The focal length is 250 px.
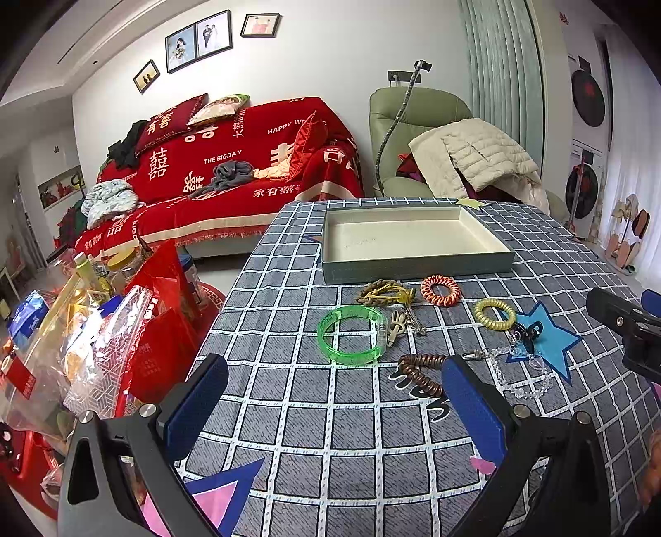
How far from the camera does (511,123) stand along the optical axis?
1047 mm

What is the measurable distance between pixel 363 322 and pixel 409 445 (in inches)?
5.73

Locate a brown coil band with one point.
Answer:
[419,374]

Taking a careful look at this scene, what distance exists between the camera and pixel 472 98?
1373mm

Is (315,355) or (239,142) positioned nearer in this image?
(315,355)

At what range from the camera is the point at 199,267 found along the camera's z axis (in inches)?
58.51

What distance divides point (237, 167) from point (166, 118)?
91.8cm

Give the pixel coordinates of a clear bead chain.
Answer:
(525, 371)

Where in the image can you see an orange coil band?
[440, 290]

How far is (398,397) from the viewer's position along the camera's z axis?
19.8cm

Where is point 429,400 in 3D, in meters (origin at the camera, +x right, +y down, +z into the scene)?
(0.082, 0.101, 0.192)

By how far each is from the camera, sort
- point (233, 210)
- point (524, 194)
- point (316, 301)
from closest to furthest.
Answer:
point (316, 301)
point (524, 194)
point (233, 210)

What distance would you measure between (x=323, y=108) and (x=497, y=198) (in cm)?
130.5

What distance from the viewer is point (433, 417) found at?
0.178 metres

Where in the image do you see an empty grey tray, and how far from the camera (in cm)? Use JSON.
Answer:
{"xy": [417, 271], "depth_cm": 32.5}

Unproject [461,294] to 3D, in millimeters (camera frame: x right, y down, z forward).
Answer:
(165, 15, 300)

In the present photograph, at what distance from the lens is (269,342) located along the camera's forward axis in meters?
0.266

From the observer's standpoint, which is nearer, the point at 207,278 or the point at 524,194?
the point at 524,194

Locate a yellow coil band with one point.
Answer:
(493, 313)

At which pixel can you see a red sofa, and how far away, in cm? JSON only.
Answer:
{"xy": [231, 174], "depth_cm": 132.8}

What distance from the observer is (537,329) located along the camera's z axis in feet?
0.689

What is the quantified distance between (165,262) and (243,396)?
42.4cm

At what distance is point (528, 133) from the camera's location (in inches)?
37.38
